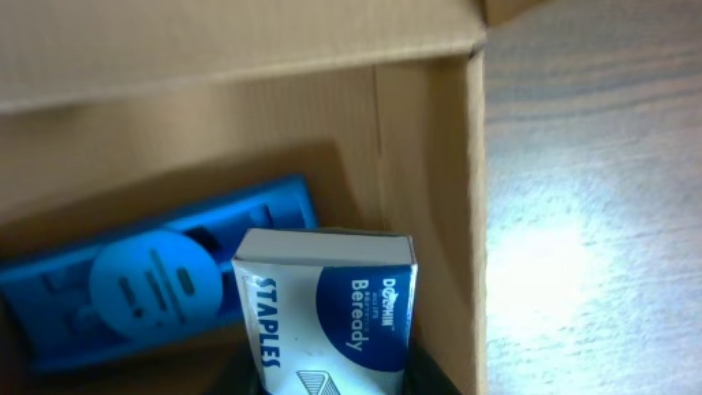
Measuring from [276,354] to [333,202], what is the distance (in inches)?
5.57

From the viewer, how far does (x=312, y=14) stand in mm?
95

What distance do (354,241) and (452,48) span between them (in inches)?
2.13

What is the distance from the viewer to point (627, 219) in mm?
241

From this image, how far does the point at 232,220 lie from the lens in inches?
7.27

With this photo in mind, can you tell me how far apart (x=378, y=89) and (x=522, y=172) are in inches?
3.33

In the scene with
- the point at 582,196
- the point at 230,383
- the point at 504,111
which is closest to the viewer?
the point at 230,383

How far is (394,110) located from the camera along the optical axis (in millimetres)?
184

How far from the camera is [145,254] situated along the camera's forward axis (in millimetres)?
179

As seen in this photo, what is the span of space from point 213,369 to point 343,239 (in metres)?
0.17

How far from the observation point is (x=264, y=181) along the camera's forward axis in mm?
205

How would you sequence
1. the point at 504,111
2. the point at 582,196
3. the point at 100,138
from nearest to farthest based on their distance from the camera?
the point at 100,138 → the point at 504,111 → the point at 582,196

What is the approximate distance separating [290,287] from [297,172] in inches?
5.49

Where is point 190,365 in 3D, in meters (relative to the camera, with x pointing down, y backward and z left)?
(0.082, -0.212, 0.078)

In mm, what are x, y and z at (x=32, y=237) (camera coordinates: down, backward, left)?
(18, -197, 147)

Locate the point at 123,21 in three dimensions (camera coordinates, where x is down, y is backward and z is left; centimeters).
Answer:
(-3.7, -9.1, 4.8)

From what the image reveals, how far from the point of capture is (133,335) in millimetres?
191

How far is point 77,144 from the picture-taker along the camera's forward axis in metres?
0.19

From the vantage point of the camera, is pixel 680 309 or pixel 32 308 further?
pixel 680 309

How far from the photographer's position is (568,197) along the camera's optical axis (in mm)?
232

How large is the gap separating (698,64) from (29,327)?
339 millimetres

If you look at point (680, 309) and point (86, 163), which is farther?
point (680, 309)

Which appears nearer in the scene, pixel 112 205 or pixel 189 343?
pixel 112 205
